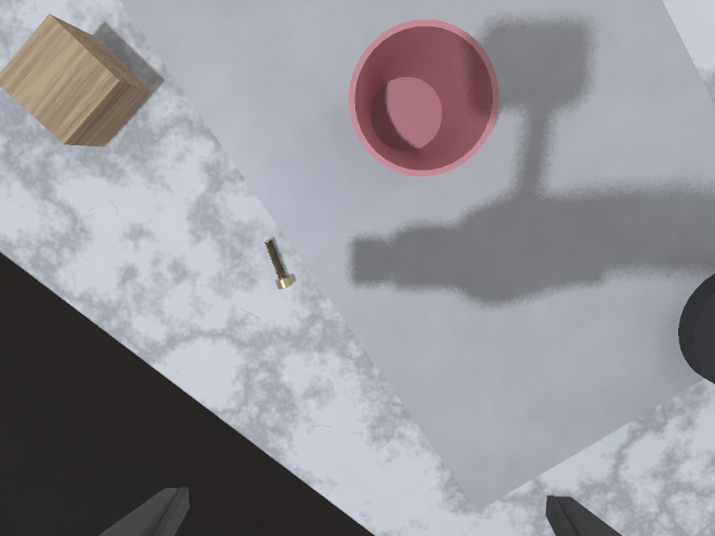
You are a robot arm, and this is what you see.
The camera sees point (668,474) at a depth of 15.4 in.
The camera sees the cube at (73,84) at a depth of 11.1 in.
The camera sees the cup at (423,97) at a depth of 12.9 in.
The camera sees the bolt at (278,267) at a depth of 13.6 in.
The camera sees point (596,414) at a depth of 14.8 in.
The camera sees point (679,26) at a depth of 12.9 in.
